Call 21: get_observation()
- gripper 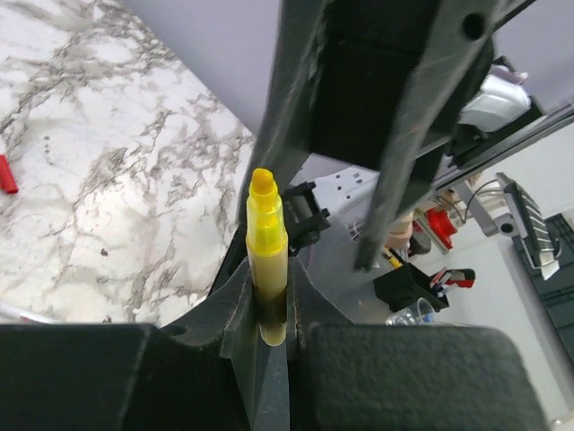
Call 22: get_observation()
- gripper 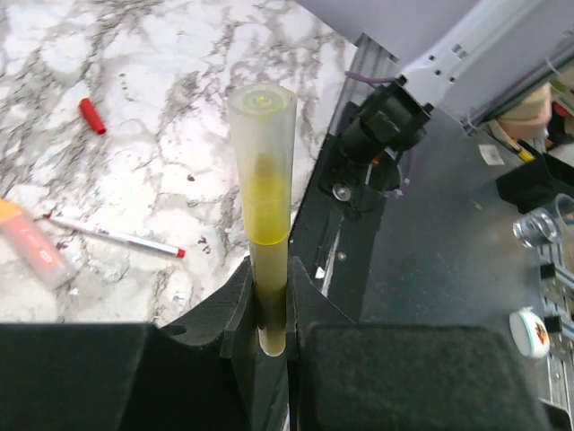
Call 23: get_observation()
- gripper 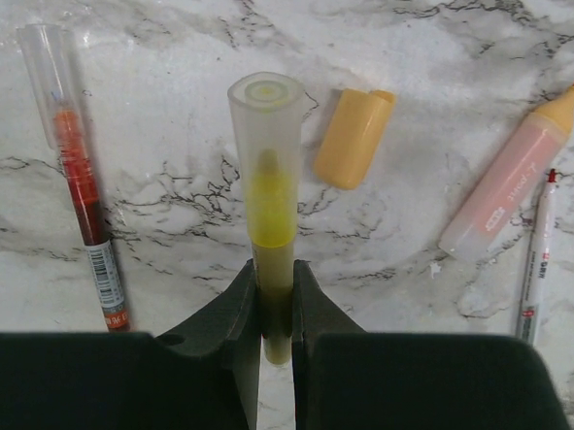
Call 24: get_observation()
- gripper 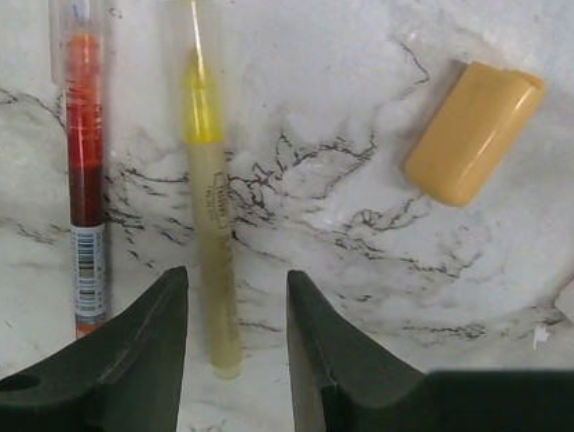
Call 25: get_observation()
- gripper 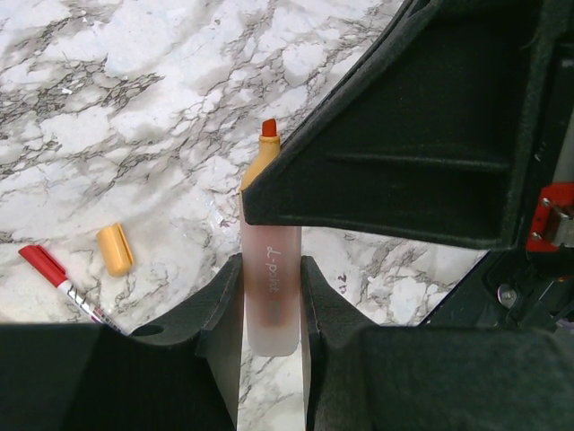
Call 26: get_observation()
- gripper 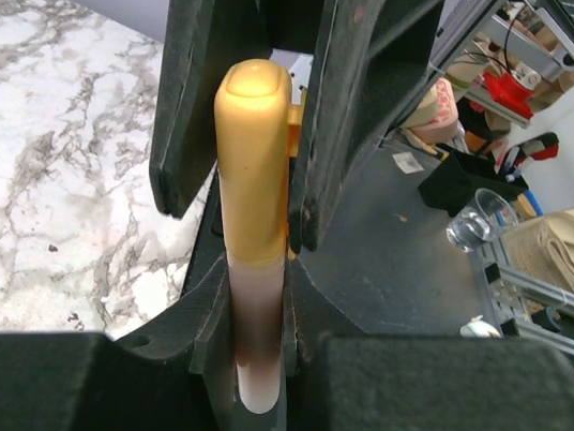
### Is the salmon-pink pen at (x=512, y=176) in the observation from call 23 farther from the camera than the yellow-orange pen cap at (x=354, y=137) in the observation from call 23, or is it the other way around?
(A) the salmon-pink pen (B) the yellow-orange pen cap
A

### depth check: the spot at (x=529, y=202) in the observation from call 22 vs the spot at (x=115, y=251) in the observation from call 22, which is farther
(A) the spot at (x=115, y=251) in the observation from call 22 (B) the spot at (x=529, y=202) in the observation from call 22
B

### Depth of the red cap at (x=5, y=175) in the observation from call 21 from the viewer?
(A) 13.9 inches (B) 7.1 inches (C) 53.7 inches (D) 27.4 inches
A

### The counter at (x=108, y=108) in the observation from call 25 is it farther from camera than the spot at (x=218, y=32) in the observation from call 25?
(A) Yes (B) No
B

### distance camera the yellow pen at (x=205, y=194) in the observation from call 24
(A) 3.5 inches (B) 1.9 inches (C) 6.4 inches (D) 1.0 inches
C

